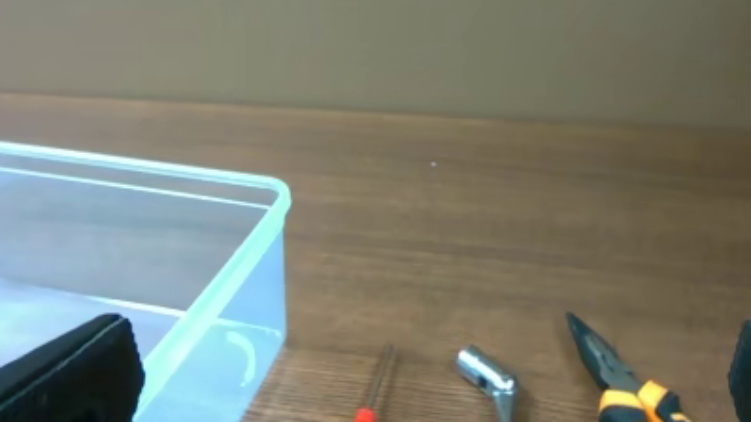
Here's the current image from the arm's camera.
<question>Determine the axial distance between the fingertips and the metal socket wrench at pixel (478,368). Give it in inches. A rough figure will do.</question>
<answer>7</answer>
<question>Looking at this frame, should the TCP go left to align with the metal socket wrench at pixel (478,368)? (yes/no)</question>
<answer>No</answer>
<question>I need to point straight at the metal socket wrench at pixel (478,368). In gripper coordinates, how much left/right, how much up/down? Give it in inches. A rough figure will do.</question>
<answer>1 right, then 7 down</answer>
